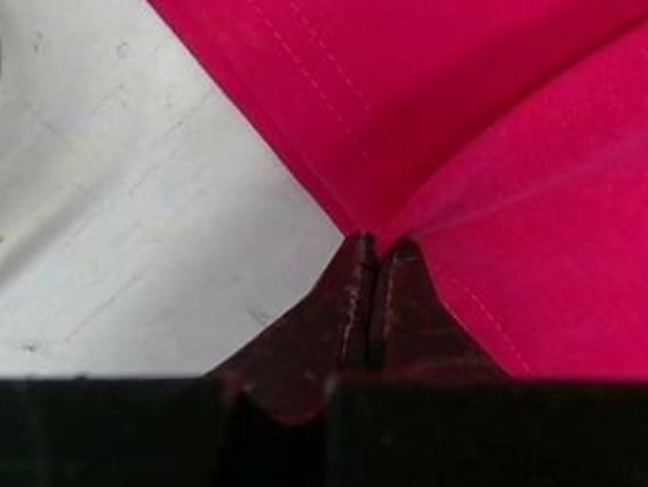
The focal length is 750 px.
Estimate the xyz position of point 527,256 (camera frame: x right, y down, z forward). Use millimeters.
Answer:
(46, 3, 166)

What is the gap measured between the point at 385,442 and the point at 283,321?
7.0 centimetres

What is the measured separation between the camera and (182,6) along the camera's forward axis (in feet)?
0.538

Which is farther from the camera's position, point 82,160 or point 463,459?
point 82,160

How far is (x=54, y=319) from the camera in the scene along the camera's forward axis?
8.04 inches

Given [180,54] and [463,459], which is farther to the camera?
[180,54]

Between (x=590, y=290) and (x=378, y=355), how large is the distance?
0.306 ft

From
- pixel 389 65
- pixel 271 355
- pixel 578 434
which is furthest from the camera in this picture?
pixel 389 65

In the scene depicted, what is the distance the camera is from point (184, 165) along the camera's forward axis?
0.592ft

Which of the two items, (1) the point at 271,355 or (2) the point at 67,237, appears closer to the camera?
(1) the point at 271,355

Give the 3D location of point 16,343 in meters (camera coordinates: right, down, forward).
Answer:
(-0.080, 0.026, 0.209)

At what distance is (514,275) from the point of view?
16.9 centimetres

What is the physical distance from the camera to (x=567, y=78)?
15.0 centimetres

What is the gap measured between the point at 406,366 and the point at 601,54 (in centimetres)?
9.5

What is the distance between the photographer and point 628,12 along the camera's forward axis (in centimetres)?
14.7

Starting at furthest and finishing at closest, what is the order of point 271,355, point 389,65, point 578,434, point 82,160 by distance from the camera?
point 82,160
point 389,65
point 271,355
point 578,434

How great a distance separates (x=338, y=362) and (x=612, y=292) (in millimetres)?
102

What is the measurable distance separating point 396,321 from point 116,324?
11.9 centimetres

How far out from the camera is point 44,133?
0.184m

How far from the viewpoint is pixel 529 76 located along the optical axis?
0.510ft

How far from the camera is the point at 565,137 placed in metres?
0.153

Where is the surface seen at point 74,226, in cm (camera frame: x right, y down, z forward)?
(-6.1, -0.5, 19.2)

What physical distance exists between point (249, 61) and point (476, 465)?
0.469 feet
